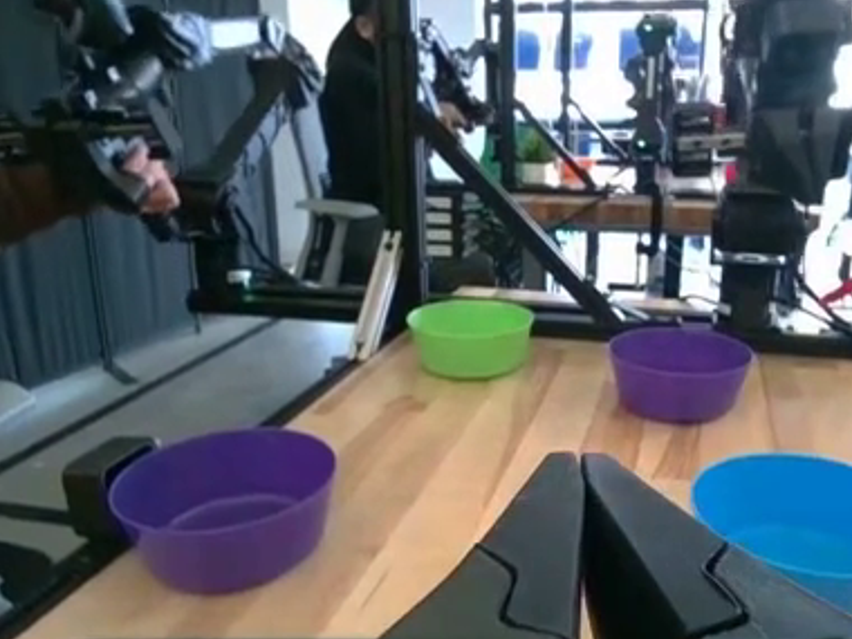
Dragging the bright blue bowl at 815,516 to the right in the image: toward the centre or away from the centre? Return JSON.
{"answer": "away from the centre"}
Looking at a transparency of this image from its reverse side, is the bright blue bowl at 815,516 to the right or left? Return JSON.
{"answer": "left"}
